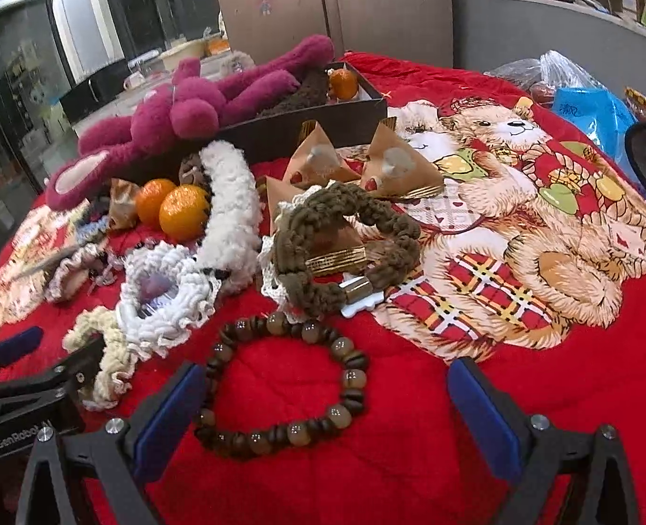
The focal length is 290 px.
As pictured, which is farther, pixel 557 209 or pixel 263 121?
pixel 263 121

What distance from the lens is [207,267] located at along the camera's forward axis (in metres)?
0.135

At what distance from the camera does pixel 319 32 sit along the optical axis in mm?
864

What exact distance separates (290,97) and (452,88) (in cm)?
23.0

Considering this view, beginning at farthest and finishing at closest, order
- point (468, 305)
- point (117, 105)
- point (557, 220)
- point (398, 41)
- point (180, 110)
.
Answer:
point (117, 105)
point (398, 41)
point (180, 110)
point (557, 220)
point (468, 305)

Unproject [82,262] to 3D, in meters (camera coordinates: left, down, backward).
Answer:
(0.188, -0.003, -0.169)

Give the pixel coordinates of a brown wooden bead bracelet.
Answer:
[284,382]

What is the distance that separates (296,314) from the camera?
0.392ft

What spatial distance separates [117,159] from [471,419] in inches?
12.15

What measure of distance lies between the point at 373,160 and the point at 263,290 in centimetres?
11.0

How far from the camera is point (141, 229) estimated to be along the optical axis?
0.211m

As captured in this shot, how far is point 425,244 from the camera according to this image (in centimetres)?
15.1

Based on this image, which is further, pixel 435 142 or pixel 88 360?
pixel 435 142

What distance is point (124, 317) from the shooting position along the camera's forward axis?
128 mm

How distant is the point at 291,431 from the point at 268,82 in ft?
0.917

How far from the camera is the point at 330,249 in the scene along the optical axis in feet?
0.465

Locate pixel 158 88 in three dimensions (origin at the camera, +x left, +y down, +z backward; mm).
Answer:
(154, -164, -203)

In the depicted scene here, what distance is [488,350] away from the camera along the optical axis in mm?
106

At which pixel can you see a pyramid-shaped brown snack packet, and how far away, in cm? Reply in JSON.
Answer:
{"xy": [336, 245], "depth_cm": 14.1}
